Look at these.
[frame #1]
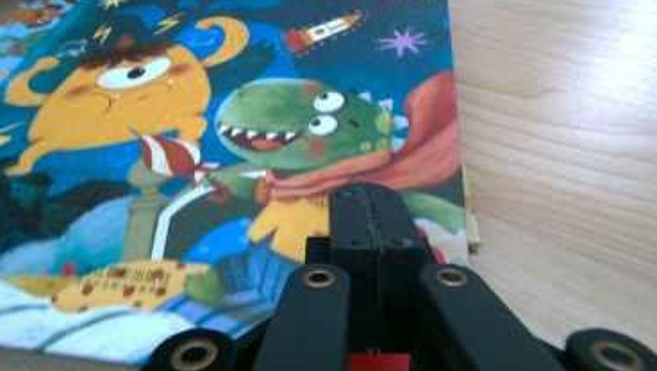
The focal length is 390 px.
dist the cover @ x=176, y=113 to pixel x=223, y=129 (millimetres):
26
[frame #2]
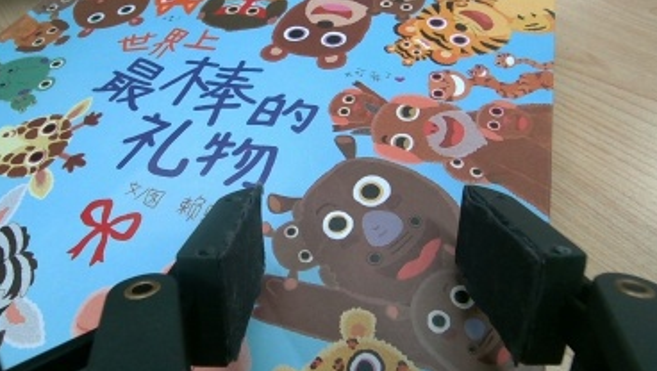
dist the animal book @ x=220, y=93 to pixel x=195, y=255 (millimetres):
108
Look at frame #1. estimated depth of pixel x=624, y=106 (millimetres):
178
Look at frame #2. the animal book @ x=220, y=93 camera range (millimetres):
158
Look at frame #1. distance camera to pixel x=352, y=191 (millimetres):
96
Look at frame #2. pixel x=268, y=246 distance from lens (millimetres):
115
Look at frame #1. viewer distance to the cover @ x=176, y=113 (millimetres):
164
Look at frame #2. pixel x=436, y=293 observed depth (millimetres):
103
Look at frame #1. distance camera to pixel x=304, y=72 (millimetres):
171
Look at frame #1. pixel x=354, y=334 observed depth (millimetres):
75
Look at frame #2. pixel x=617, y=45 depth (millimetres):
184
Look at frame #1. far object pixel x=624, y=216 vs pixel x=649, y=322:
pixel x=624, y=216
